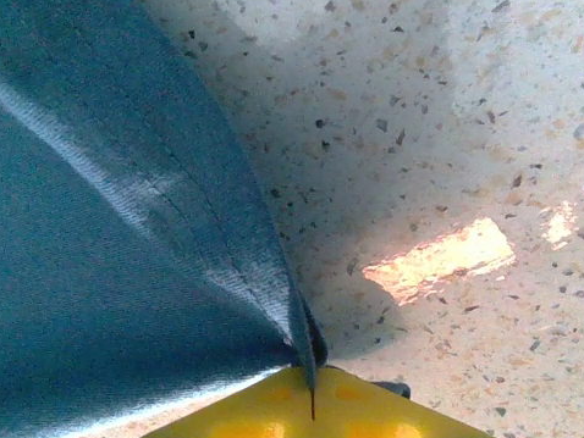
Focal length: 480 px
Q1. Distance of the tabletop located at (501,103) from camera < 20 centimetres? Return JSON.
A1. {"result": true}

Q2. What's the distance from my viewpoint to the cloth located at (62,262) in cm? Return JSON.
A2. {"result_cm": 13.4}

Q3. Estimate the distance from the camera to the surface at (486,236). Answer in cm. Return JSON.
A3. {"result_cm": 11.5}

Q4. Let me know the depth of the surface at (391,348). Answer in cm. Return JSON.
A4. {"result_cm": 13.2}

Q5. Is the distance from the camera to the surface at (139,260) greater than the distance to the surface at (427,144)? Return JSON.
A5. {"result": true}

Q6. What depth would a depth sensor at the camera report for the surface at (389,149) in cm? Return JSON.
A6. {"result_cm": 11.1}

